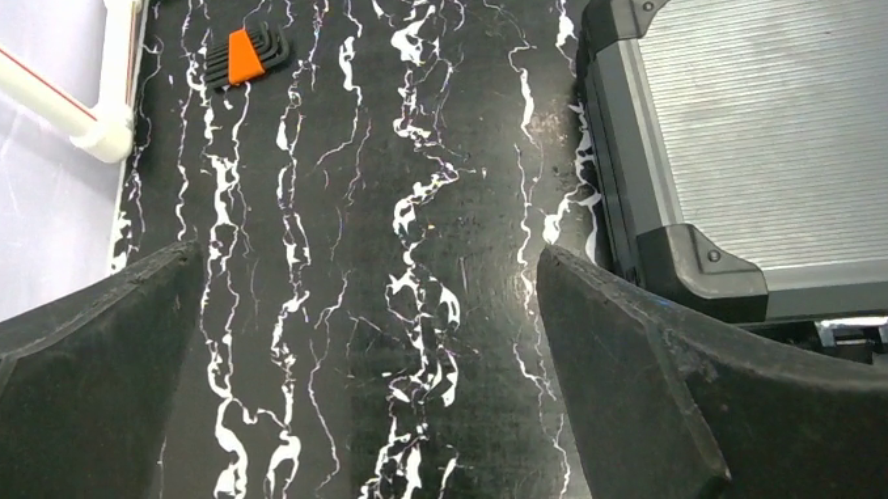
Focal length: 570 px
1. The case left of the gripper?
No.
